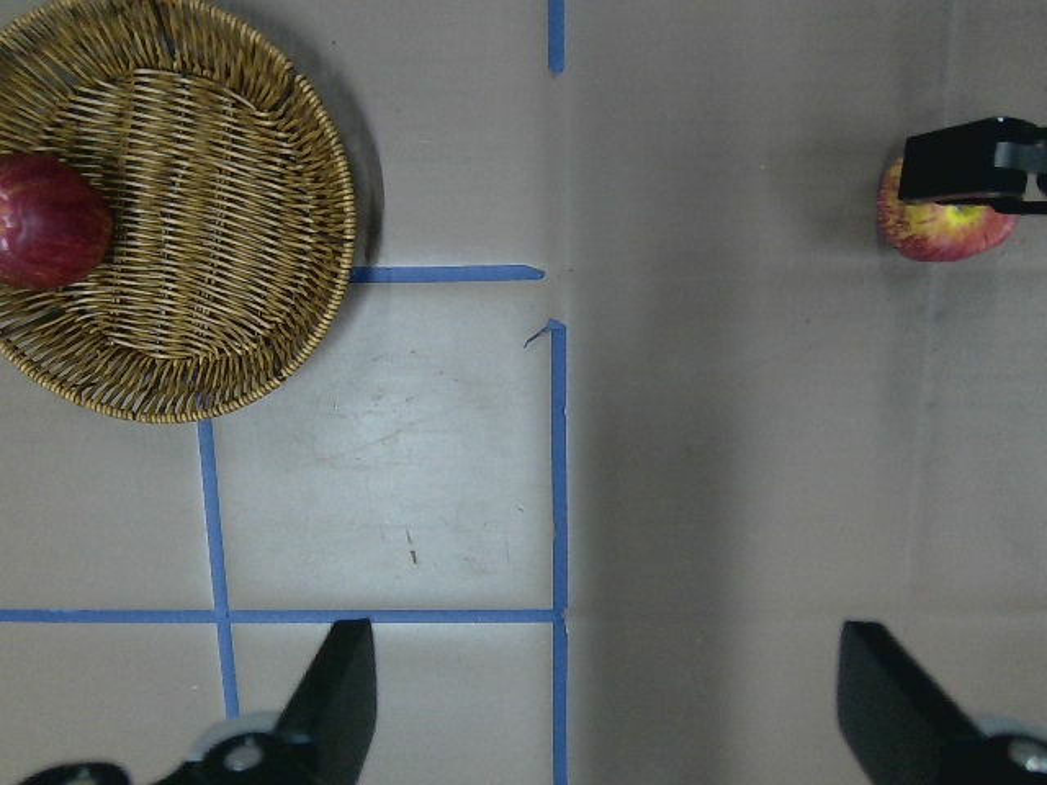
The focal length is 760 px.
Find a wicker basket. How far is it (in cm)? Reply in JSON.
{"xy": [213, 151], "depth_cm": 46.9}
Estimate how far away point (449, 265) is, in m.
0.49
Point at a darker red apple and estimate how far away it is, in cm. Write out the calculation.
Location: (56, 221)
Endpoints: (56, 159), (56, 287)
Size in the image = 287 - 159 = 128 px
Actual size ≈ 7.2 cm
Depth = focal length × actual size / size in the image = 760 × 7.2 / 128 = 42.8 cm
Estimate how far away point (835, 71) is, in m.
0.46
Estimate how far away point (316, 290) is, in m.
0.47
